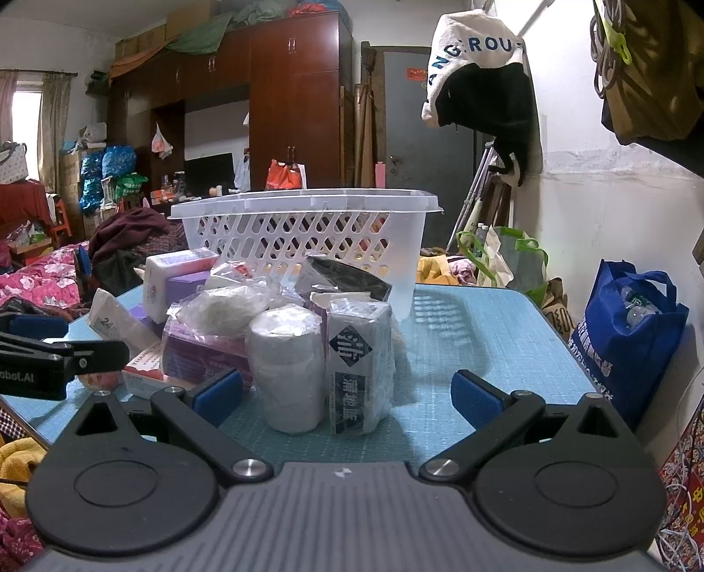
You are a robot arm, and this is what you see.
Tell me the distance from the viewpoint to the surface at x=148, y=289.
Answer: 244 mm
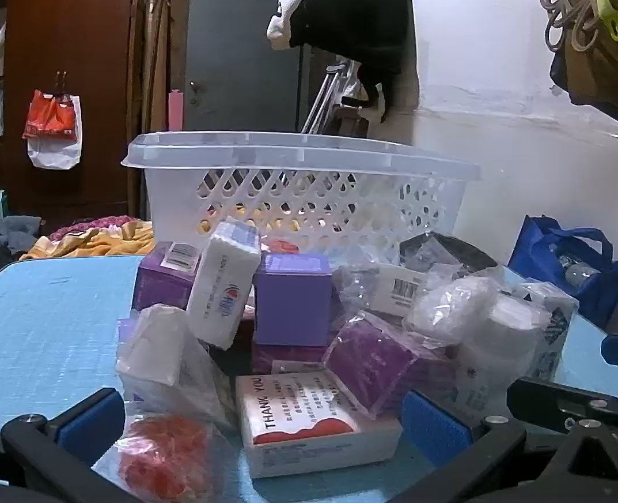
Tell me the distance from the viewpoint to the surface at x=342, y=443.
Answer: 177 mm
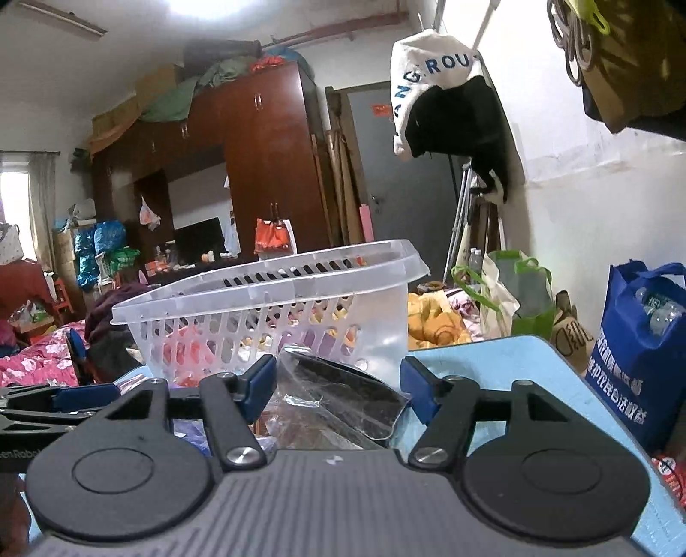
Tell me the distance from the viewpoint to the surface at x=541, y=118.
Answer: 774 mm
